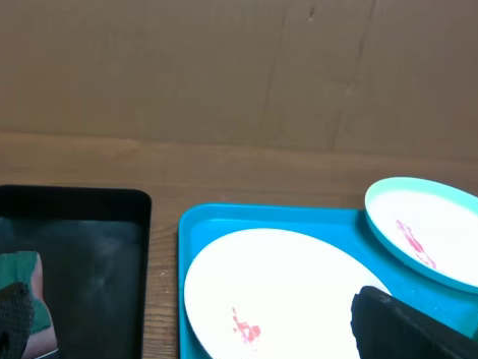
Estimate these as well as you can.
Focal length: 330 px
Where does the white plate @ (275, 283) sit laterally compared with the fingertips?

About 8.0 cm to the right.

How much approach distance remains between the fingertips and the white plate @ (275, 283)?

Approx. 17.5 cm.

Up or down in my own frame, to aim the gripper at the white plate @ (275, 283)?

Move the gripper down.

